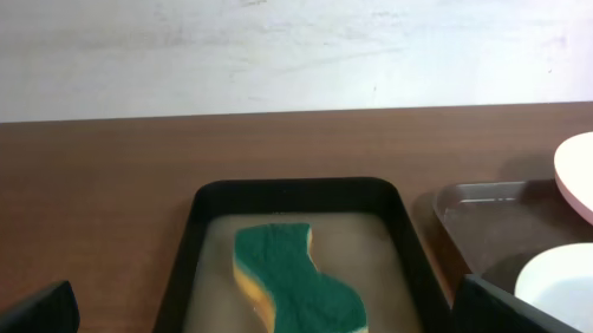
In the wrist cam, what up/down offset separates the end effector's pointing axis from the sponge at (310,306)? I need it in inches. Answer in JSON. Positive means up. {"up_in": -5.0}
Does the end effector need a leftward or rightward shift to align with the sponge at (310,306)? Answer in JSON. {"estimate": "right"}
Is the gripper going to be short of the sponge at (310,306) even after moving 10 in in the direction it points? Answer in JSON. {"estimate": false}
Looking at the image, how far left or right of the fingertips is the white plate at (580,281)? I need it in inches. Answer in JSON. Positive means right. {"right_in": 9.7}
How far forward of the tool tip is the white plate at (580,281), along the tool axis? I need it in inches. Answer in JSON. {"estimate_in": 6.2}
